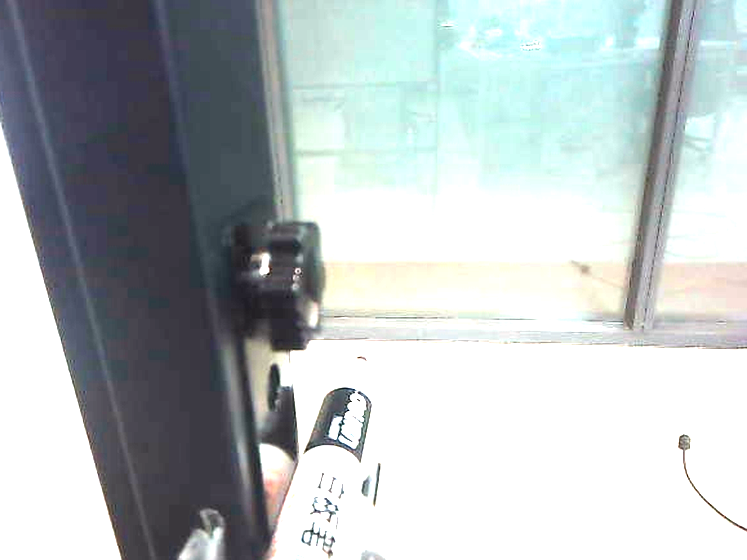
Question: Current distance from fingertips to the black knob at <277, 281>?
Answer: 4.1 centimeters.

